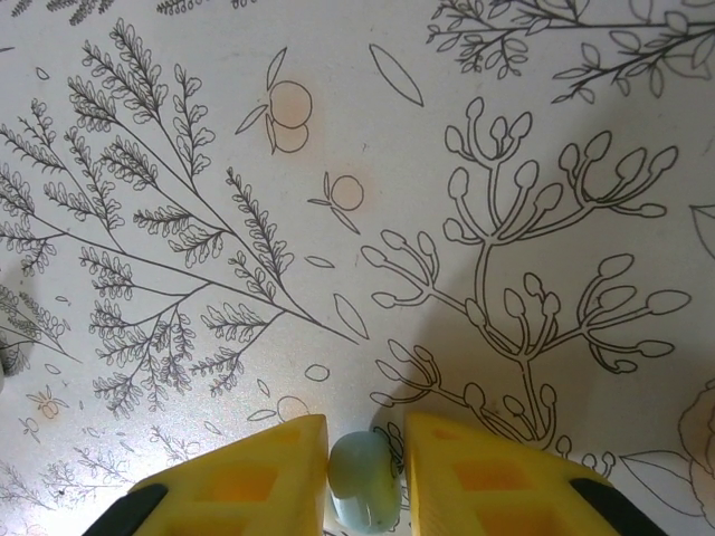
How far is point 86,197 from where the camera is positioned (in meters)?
0.111

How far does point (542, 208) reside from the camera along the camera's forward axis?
0.240 ft

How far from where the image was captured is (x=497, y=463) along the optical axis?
0.231 ft

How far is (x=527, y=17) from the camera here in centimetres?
6.7

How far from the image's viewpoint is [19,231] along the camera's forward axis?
0.124 metres

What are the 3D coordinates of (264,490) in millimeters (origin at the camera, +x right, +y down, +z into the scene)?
(-16, 36, 70)

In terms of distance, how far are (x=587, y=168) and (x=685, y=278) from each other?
23 millimetres

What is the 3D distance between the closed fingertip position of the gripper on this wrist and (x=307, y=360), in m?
0.021

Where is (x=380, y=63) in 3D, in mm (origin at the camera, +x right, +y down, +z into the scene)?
(3, -36, 76)

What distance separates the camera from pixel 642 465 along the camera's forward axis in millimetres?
78

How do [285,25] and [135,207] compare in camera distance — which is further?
[135,207]

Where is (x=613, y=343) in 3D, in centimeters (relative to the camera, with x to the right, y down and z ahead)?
(4.4, 1.3, 7.5)

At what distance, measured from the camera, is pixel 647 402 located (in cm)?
7.5

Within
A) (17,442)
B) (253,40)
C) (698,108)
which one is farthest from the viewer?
(17,442)

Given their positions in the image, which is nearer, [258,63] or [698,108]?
[698,108]

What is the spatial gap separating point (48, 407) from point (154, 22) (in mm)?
126

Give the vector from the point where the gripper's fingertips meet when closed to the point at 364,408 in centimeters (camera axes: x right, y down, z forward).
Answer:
(0.0, -0.4, 0.4)

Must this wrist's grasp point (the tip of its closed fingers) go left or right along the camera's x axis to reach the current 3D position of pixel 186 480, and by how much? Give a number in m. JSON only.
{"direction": "left", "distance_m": 0.027}

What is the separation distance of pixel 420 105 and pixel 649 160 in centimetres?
3.7

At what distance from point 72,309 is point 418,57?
116 millimetres

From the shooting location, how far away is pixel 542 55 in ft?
0.221

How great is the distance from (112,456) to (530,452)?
129 millimetres

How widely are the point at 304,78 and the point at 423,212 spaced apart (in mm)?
34

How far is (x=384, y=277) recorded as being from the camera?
0.087m

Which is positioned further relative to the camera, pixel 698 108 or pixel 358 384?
pixel 358 384

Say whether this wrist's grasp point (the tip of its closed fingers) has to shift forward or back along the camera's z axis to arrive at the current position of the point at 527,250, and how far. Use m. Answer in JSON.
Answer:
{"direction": "back", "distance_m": 0.017}

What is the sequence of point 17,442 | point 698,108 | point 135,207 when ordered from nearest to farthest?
point 698,108, point 135,207, point 17,442
